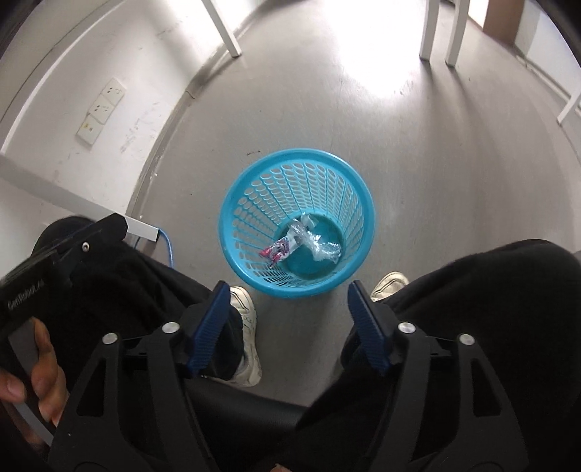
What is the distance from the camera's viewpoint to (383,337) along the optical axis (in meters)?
0.078

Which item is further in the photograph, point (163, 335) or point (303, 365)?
point (303, 365)

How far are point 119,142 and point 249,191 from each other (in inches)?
24.65

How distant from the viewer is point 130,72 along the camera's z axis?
50.6 cm

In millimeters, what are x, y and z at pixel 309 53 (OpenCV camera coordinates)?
(95, -888, 822)

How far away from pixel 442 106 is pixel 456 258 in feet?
1.969

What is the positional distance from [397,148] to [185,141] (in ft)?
2.703

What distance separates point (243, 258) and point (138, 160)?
696mm

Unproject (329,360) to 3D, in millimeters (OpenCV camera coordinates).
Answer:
(102, 328, 521)

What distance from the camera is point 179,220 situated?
0.722 metres

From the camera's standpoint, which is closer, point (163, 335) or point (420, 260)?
point (163, 335)

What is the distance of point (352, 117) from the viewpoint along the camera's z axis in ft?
2.232

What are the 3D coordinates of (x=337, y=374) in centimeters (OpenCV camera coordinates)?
(12.4, 37.0, 50.5)

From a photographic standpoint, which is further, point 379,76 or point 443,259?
point 379,76

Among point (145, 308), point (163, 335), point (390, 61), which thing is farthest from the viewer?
point (390, 61)

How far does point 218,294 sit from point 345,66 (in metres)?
1.050

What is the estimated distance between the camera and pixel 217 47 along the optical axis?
897mm

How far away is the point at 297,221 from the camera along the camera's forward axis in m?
0.590

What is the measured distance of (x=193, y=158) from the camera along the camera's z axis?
78.1cm

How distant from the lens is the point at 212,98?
0.860 metres

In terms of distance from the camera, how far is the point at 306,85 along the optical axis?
76.2cm

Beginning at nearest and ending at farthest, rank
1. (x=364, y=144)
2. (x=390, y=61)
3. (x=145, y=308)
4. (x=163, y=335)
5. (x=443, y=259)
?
(x=163, y=335)
(x=145, y=308)
(x=443, y=259)
(x=364, y=144)
(x=390, y=61)

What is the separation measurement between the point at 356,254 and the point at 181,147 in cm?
83.7
